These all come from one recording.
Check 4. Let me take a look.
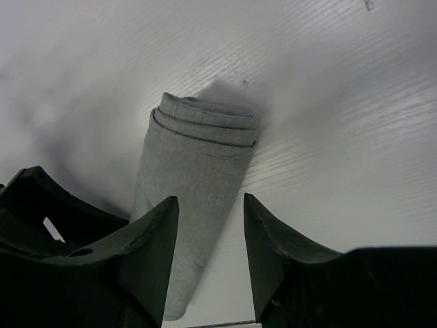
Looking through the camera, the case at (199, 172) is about nine inches away.
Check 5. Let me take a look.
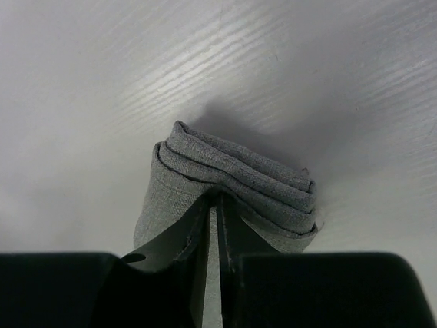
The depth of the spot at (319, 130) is five inches.
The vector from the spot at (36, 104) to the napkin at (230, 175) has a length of five inches.
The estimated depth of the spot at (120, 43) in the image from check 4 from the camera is nine inches.
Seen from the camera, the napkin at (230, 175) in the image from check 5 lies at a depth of five inches.
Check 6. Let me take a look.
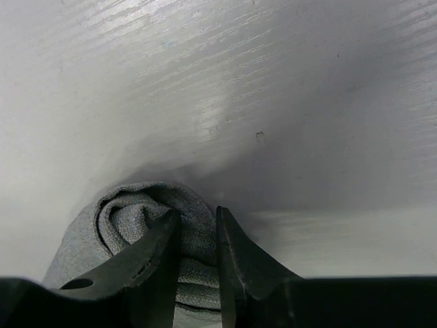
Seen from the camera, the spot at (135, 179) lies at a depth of six inches.
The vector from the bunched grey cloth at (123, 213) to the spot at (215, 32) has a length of three inches.
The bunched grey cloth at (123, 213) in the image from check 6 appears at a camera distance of six inches.
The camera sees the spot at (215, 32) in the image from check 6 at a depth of four inches.
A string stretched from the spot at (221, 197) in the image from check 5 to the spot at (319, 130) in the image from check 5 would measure two inches.
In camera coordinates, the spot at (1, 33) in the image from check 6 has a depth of five inches.
